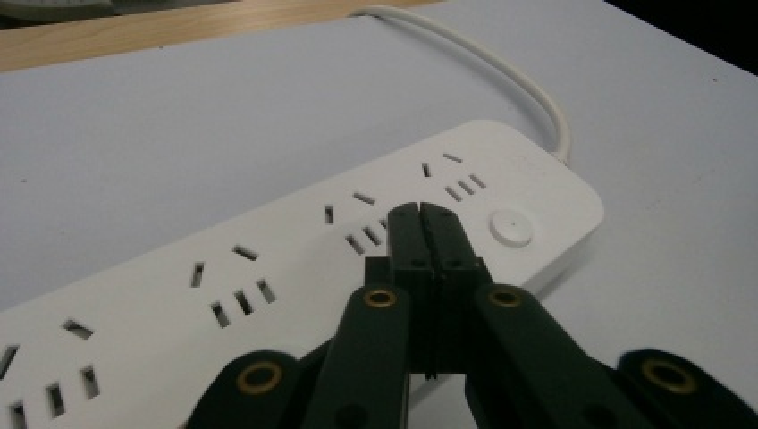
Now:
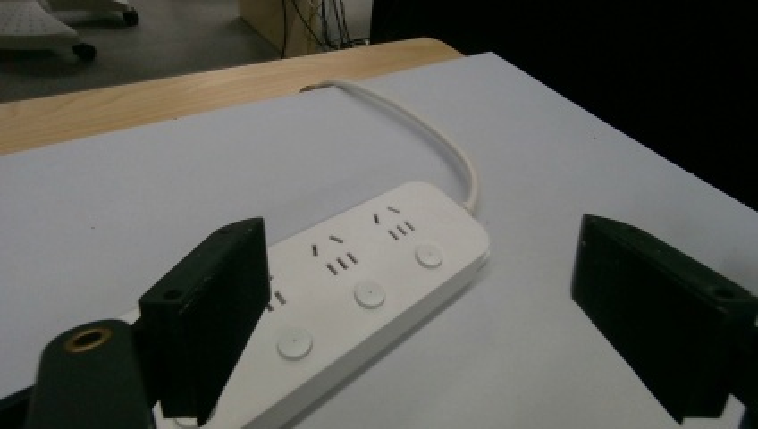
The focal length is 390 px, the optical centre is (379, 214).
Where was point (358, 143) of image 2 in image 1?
[398, 81]
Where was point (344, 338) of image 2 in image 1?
hidden
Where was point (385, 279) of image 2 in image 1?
hidden
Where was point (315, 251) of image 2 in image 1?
[330, 215]
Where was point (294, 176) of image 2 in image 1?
[310, 119]
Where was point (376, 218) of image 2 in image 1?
[426, 169]
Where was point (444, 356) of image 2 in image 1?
hidden
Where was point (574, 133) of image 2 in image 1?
[687, 73]
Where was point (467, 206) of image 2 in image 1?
[560, 157]
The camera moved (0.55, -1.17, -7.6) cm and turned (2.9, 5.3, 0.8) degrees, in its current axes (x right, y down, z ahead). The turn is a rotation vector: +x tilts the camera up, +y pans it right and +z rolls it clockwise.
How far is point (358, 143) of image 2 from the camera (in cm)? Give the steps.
In image 1: (398, 81)
Lens distortion: small
Without the rotation = (398, 81) rotated by (-2.9, -5.3, -0.8) degrees = (360, 103)
Shift in y = 103 − 143 = -40 px
Pixels from centre = 103 − 214 = -111 px
Depth = (focal length × move down − pixels from centre × move ahead) ÷ shift = (390 × (-1.17) − (-111) × (-7.6)) ÷ (-40) = (-456.3 − 843.6) ÷ (-40) = -1299.9 ÷ (-40) = 32.5 cm
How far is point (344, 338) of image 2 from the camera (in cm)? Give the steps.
In image 1: hidden, so can't triangulate
Estimated depth ≈ 16.9 cm
